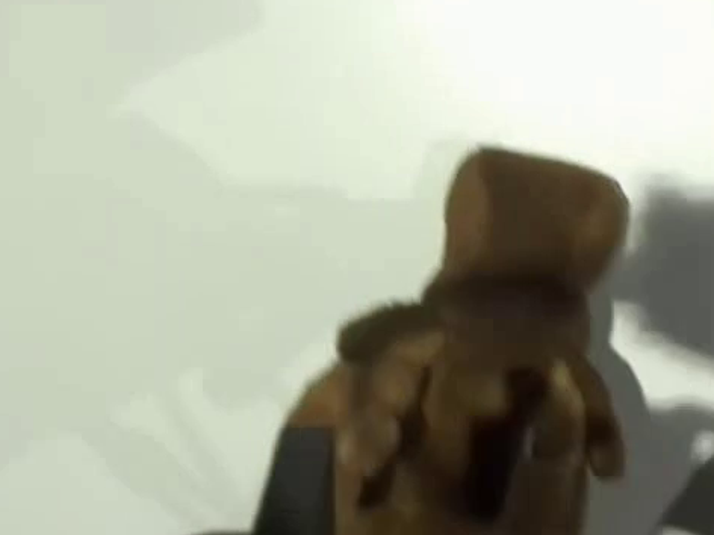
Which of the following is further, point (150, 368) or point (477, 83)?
point (150, 368)

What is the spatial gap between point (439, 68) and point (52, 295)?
0.518 feet

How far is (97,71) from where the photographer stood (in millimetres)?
370

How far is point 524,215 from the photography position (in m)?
0.296

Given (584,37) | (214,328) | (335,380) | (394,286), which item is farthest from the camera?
(214,328)

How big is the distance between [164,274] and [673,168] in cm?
16.9

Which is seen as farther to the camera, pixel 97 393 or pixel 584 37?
pixel 97 393

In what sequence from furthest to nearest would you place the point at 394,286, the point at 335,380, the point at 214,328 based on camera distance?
1. the point at 214,328
2. the point at 394,286
3. the point at 335,380

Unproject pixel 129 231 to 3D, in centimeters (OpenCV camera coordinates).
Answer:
(-7.5, -1.2, 37.7)

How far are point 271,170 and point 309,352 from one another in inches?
2.38

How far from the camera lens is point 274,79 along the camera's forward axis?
351 mm

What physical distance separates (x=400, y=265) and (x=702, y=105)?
103 millimetres

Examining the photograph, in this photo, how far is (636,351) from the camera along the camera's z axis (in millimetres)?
328

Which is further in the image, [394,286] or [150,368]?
[150,368]

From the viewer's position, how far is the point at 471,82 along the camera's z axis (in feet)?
1.086

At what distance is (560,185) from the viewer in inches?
11.85

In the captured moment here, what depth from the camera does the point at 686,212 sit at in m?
0.317

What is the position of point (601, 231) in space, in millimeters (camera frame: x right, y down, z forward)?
(67, -10, 301)

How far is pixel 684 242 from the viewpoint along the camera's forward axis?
319mm

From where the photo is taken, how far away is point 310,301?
360 mm

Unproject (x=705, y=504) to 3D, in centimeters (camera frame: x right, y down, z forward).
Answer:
(10.6, 7.2, 33.0)

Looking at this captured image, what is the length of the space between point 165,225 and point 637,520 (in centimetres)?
18.0

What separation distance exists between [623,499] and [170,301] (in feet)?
0.532
